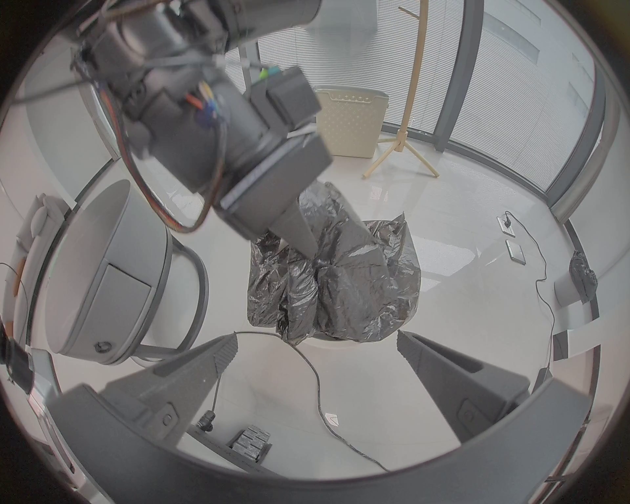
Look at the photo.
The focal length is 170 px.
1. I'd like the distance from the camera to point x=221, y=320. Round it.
45 cm
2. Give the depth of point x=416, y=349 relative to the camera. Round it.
7 cm
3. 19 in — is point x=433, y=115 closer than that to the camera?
Nope
